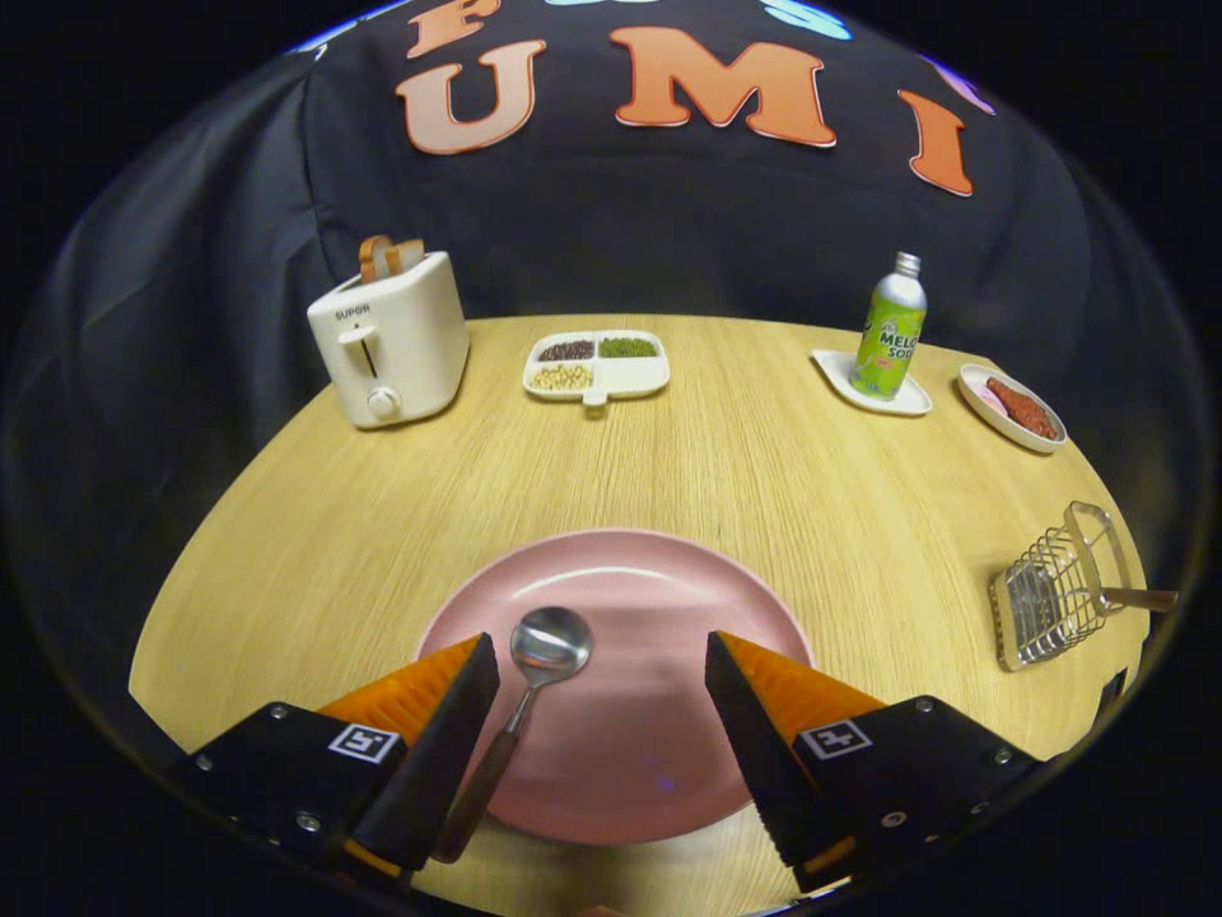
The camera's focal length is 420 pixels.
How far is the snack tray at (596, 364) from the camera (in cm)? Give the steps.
True size ≈ 16.8 cm
Edges: (524, 372), (669, 364)
Apparent size = sqrt((669 - 524)^2 + (372 - 364)^2) = 145 px
Depth = focal length * true size / apparent size = 420 * 16.8 / 145 = 48.7 cm
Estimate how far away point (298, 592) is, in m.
0.251
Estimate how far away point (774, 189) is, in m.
0.479
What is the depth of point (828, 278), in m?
0.585
